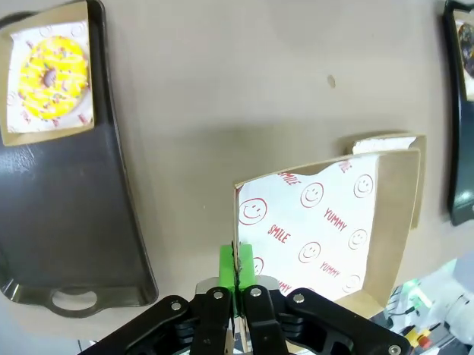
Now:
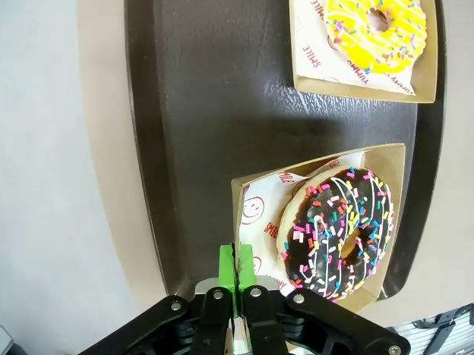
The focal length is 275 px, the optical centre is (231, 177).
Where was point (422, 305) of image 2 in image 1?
hidden
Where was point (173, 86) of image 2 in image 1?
out of view
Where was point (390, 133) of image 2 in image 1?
[92, 159]
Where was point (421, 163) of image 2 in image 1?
[122, 179]
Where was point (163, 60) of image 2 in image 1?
out of view
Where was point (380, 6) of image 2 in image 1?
[48, 68]
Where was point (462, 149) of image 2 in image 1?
[182, 158]
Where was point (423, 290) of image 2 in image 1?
hidden
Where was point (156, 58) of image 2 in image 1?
out of view
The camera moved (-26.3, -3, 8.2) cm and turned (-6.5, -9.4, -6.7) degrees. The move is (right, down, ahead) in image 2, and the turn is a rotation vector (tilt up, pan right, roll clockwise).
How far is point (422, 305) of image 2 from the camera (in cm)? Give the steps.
Same point in image 1: hidden, so can't triangulate
Depth by eye ≈ 31.8 cm
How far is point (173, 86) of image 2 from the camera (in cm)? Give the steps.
Same point in image 1: out of view, so can't triangulate
Depth by eye ≈ 23.8 cm
